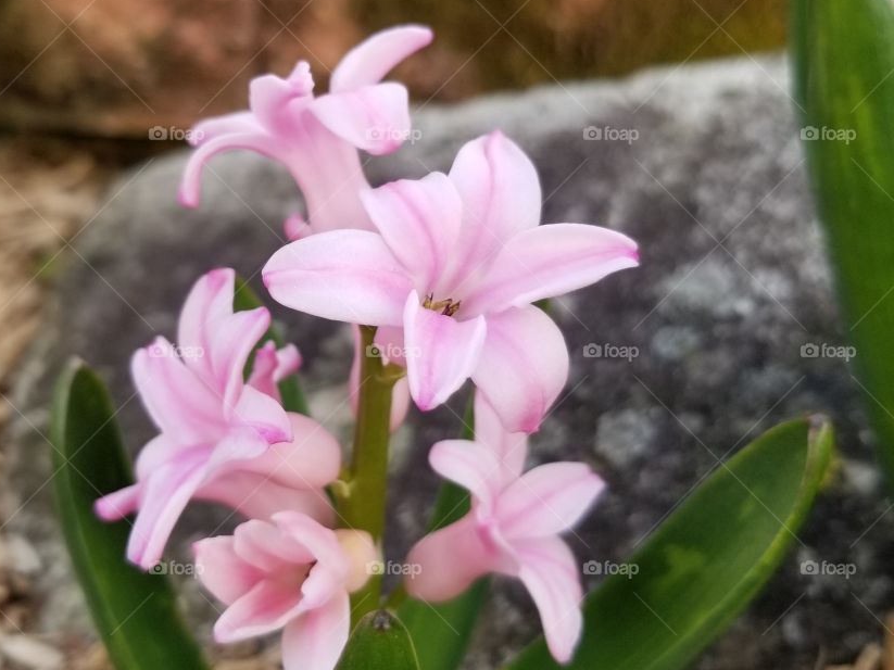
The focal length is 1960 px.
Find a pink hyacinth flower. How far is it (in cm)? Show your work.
Position in the image: (456, 279)
Endpoints: (273, 254), (631, 266)
Span in the image = √((631 − 273)² + (266 − 254)²) = 358 px
True span ≈ 4.3 cm
Distance from the camera = focal length × true span / span in the image = 1960 × 4.3 / 358 = 23.5 cm
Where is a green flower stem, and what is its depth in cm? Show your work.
Position in the image: (370, 457)
Endpoints: (362, 614), (373, 327)
Span in the image = √((373 − 362)² + (614 − 327)²) = 287 px
True span ≈ 3.8 cm
Distance from the camera = focal length × true span / span in the image = 1960 × 3.8 / 287 = 26.0 cm
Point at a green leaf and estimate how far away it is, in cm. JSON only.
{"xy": [160, 636], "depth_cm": 27.5}
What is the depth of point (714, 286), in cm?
39.2
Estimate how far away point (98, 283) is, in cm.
44.7
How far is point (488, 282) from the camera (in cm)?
23.6
